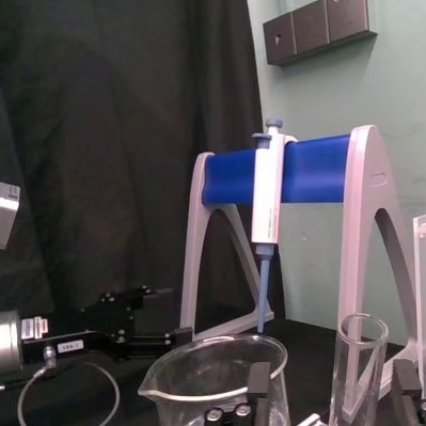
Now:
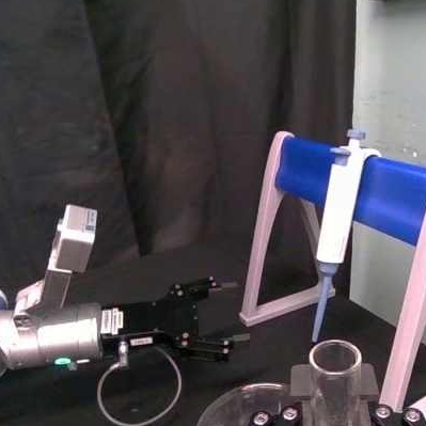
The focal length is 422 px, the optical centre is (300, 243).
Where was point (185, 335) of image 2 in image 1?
[121, 332]
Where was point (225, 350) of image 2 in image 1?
[167, 342]
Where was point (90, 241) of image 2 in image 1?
[13, 209]
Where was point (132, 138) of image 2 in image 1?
[47, 194]
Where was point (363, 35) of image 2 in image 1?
[266, 97]
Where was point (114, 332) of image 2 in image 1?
[38, 336]
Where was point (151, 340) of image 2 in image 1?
[81, 344]
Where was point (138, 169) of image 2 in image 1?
[53, 225]
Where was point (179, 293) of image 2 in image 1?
[111, 299]
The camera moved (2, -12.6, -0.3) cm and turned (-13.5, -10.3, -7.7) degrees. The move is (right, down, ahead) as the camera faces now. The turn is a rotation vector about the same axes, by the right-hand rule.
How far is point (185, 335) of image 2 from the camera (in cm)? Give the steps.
Match in image 1: (121, 332)
Lens distortion: small
With the camera's turn undone = (121, 332) rotated by (13.5, 10.3, 7.7) degrees = (204, 211)
Shift in y = 211 - 335 = -124 px
Pixels from centre = 211 - 243 = -32 px
Depth = (focal length × move down - pixels from centre × move ahead) / shift = (422 × (-12.6) - (-32) × (-0.3)) / (-124) = (-5317.2 - 9.6) / (-124) = -5326.8 / (-124) = 43.0 cm
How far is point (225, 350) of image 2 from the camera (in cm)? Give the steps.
Match in image 1: (167, 342)
Lens distortion: small
With the camera's turn undone = (167, 342) rotated by (13.5, 10.3, 7.7) degrees = (244, 226)
Shift in y = 226 - 350 = -124 px
Pixels from centre = 226 - 243 = -17 px
Depth = (focal length × move down - pixels from centre × move ahead) / shift = (422 × (-12.6) - (-17) × (-0.3)) / (-124) = (-5317.2 - 5.1) / (-124) = -5322.3 / (-124) = 42.9 cm
